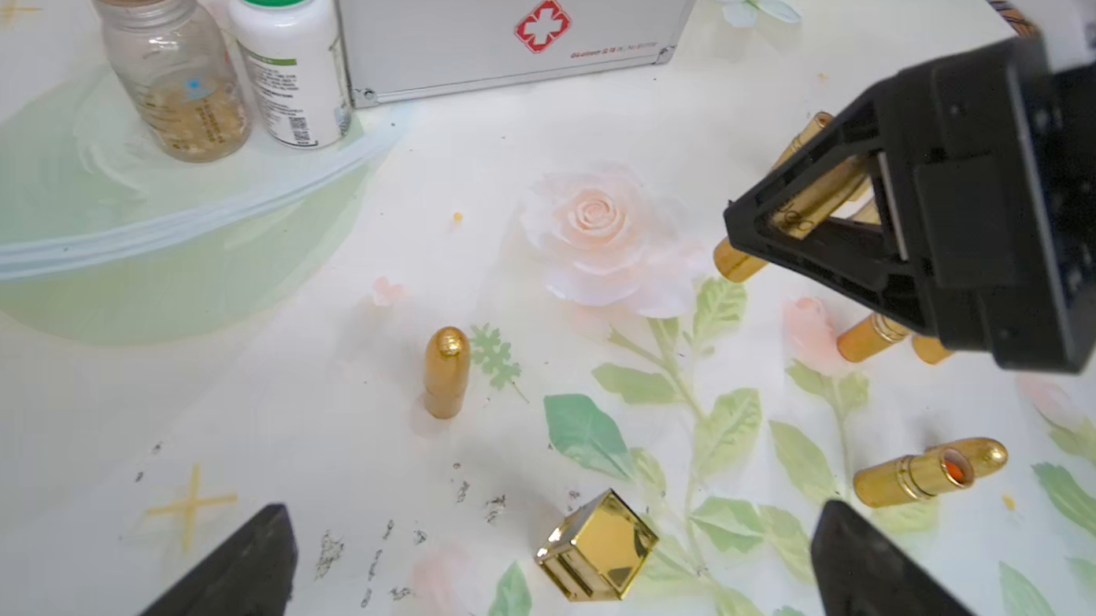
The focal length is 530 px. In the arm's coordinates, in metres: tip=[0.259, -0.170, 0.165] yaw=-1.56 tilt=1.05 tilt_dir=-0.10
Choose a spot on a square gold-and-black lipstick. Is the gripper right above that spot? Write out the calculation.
Square gold-and-black lipstick: at (594, 544)
Spot straight below the gripper: (490, 574)
Error right in the picture ≈ 0.028 m
Error up in the picture ≈ 0.006 m
Picture right, in the arm's axes = (cos(yaw), sin(yaw)) = (cos(-1.56), sin(-1.56)) = (0.011, -1.000)
Picture up, in the arm's axes = (-sin(yaw), cos(yaw)) = (1.000, 0.011)
Move = error right × picture right + error up × picture up = 0.028 × (0.011, -1.000) + 0.006 × (1.000, 0.011) = (0.006, -0.028) m
New position = tip + move = (0.259, -0.170) + (0.006, -0.028) = (0.265, -0.198) m
Length of the move = √(0.006² + (-0.028)²) = 0.029 m
Lined up (within 0.02 m)? 0.029 ≥ 0.02, so no
